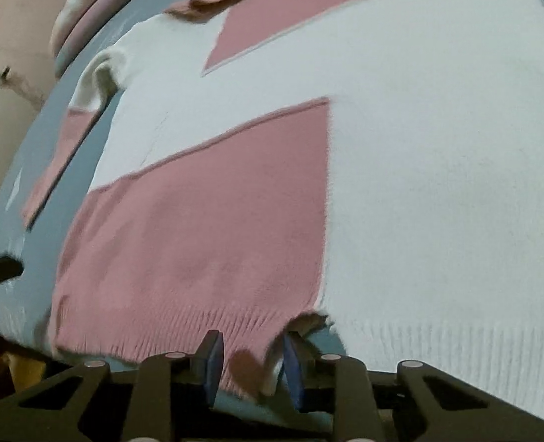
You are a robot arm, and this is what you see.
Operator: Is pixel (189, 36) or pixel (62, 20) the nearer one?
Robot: pixel (189, 36)
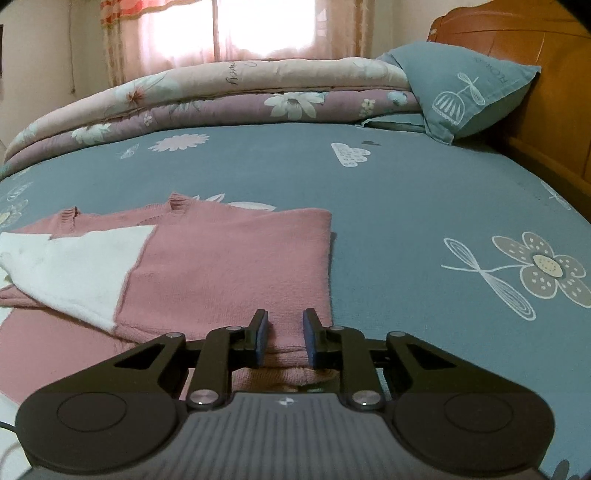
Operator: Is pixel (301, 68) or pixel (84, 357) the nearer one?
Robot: pixel (84, 357)
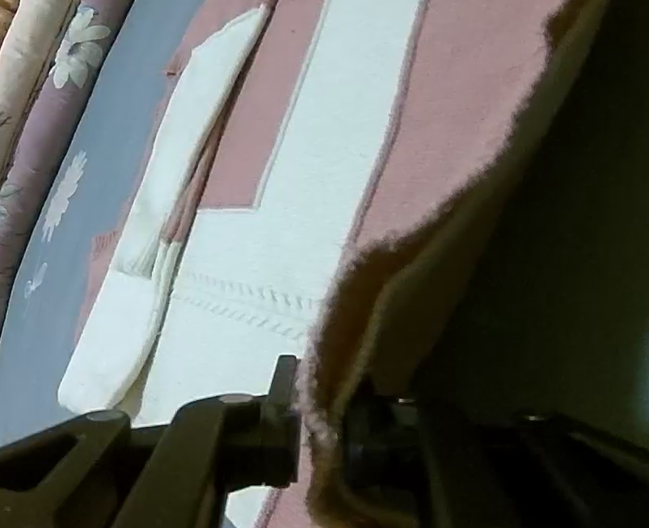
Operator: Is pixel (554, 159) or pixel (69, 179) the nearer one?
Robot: pixel (554, 159)
